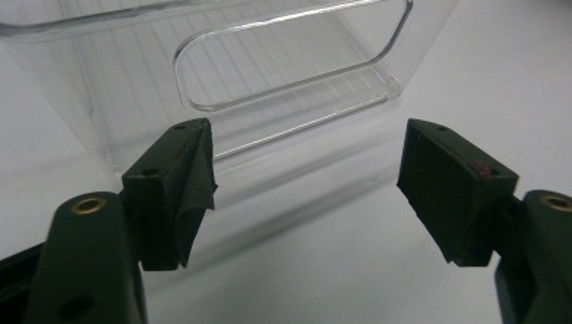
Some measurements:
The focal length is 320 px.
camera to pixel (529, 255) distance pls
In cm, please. 6.1cm
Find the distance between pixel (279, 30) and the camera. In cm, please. 19.6cm
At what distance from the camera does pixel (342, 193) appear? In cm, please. 14.7cm
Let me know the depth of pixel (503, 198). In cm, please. 7.4cm
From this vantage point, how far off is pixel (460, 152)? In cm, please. 8.3cm
